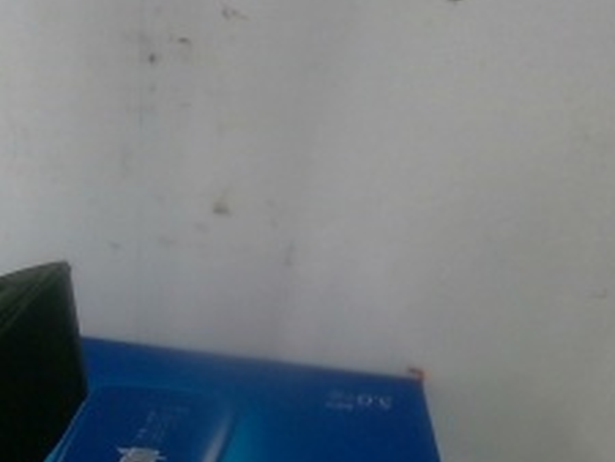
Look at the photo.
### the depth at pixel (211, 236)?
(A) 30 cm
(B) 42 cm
A

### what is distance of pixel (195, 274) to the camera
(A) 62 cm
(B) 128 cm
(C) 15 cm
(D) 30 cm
D

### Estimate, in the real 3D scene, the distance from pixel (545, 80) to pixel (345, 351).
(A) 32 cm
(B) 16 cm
B

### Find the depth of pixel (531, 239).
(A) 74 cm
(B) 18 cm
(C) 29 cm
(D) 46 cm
C

